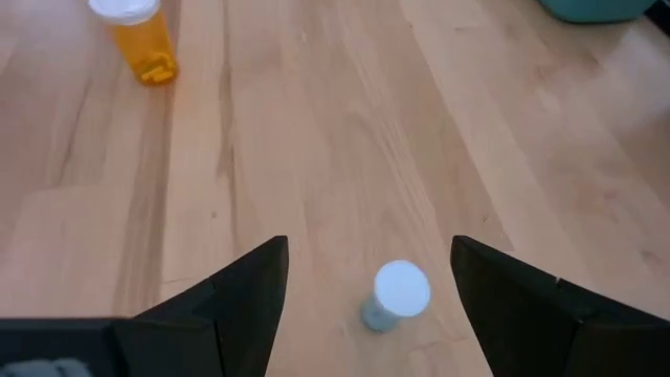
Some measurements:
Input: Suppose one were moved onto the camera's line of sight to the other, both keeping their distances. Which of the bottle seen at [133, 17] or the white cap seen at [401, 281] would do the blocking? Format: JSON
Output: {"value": "the white cap"}
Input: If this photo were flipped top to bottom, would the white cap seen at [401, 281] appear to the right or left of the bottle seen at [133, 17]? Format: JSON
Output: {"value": "right"}
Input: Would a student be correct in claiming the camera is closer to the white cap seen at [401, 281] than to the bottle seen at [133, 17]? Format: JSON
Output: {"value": "yes"}
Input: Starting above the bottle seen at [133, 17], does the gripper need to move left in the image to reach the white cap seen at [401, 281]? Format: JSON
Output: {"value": "no"}
